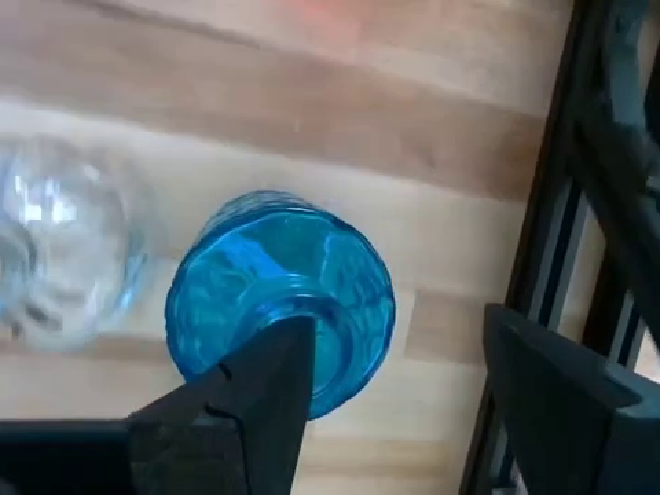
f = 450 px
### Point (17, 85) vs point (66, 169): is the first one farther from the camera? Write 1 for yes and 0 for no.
1

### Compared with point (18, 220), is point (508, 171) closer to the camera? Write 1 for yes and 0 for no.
0

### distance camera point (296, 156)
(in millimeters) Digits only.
198

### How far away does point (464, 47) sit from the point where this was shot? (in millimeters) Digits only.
203

